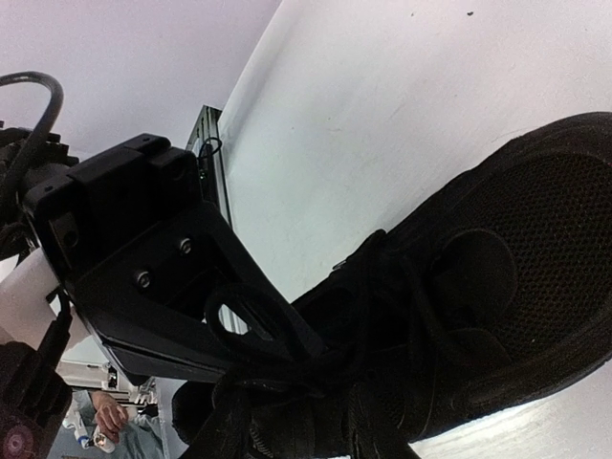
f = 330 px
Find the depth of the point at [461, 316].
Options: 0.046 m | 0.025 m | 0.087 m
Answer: 0.087 m
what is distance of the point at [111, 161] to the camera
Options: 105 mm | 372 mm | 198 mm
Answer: 105 mm
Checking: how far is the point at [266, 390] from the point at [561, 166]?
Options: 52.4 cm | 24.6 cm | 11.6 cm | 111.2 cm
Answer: 11.6 cm
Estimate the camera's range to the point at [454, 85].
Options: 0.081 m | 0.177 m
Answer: 0.177 m
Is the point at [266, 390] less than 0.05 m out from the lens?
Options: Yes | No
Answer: No
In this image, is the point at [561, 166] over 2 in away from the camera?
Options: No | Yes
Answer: Yes
